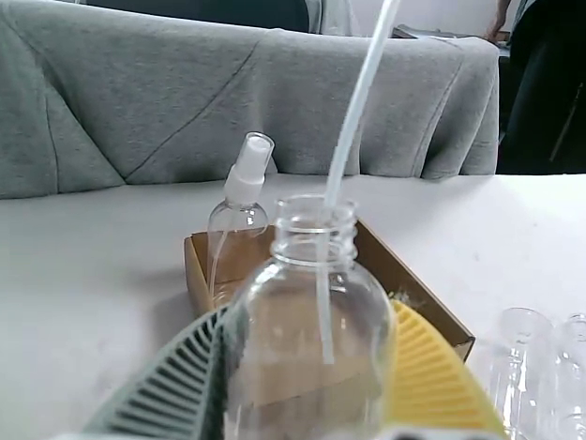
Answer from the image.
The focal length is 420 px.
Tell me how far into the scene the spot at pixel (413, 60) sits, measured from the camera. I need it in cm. 43.7 cm
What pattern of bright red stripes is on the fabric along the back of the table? No red stripes; it's plain grey.
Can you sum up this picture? A gripper with a green side and a yellow side holds a clear bottle with a thin pale stick or straw in it, above a white table with a cardboard box, a spray bottle and other clear containers.
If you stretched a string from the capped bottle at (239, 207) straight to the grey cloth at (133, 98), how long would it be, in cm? 17.8 cm
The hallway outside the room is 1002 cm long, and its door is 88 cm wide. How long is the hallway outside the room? The hallway is 1002 cm long.
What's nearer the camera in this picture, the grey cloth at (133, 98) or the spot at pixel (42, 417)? the spot at pixel (42, 417)
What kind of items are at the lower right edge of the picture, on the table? They are clear, see-through containers.
